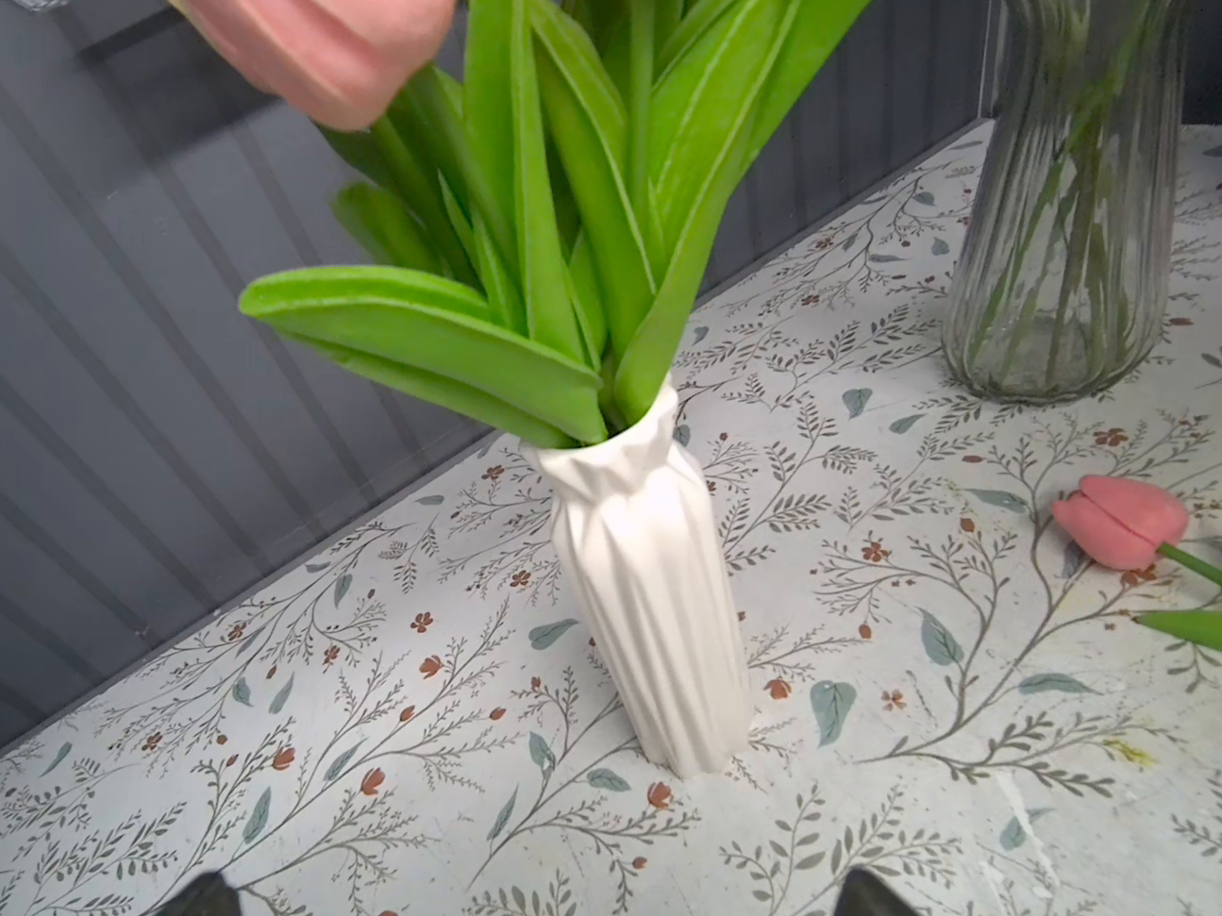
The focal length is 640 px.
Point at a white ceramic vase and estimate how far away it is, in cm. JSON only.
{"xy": [633, 524], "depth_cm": 20.6}
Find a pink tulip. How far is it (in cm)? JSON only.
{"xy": [1124, 516], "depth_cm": 27.7}
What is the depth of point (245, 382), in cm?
49.6
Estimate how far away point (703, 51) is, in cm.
13.7
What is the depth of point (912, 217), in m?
0.562
